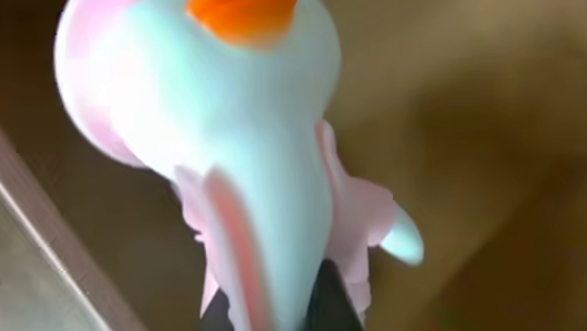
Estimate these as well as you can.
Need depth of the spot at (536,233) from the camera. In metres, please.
Approximately 0.223 m.
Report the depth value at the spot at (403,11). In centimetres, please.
It's 20.5 cm away.
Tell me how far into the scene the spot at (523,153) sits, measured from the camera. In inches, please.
About 8.7 in from the camera.
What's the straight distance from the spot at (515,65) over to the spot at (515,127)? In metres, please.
Straight line: 0.027 m.
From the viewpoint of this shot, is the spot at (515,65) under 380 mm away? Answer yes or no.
Yes
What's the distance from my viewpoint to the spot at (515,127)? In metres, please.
It's 0.218 m away.
